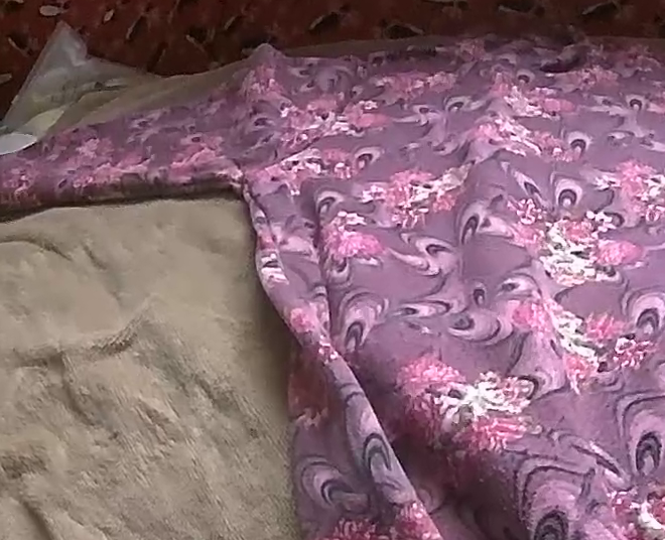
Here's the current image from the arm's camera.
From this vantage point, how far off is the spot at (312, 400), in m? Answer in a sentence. The camera sees the spot at (312, 400) at a depth of 0.267 m.
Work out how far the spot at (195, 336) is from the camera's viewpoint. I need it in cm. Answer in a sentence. The distance from the camera to the spot at (195, 336) is 32.4 cm.
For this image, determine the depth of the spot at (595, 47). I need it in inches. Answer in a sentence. The distance from the camera to the spot at (595, 47) is 20.2 in.
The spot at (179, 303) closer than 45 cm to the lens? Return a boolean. true
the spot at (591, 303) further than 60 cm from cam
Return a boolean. false
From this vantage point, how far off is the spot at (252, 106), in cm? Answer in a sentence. Looking through the camera, the spot at (252, 106) is about 50.5 cm away.
